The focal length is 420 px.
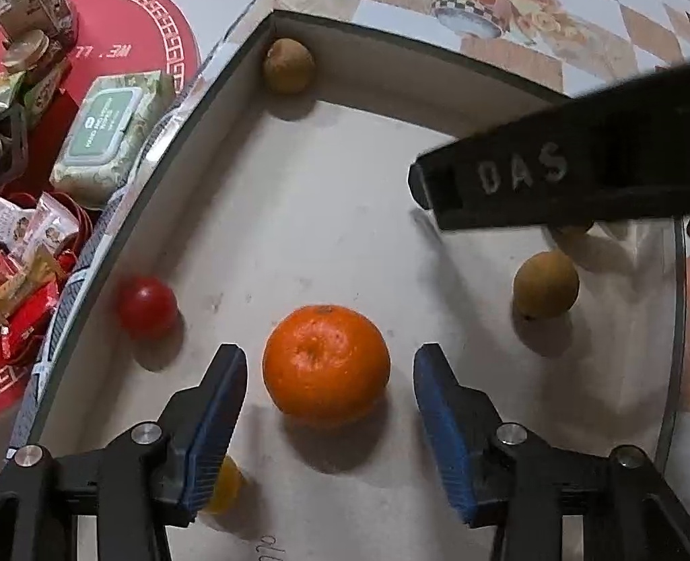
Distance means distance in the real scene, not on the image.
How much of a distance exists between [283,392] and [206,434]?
0.036 meters

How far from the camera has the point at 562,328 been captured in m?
0.153

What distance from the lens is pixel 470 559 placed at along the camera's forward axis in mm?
124

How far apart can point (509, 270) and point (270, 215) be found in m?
0.100

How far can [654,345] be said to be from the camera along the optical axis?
135 millimetres

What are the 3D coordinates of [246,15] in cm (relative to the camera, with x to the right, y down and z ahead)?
(-5.9, -15.8, 20.7)

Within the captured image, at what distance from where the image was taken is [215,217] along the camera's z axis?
16.3 centimetres

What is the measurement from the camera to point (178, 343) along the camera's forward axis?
0.481ft

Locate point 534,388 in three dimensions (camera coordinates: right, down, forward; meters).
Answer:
(0.073, 0.043, 0.145)

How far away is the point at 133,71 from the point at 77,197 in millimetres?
217

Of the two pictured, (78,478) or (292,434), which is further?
(292,434)

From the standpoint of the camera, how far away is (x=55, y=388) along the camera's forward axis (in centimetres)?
11.1

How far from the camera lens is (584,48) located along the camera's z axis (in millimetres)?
211

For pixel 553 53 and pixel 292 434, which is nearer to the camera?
pixel 292 434

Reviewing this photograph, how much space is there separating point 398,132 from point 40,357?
19.8 centimetres

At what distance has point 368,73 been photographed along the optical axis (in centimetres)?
17.9
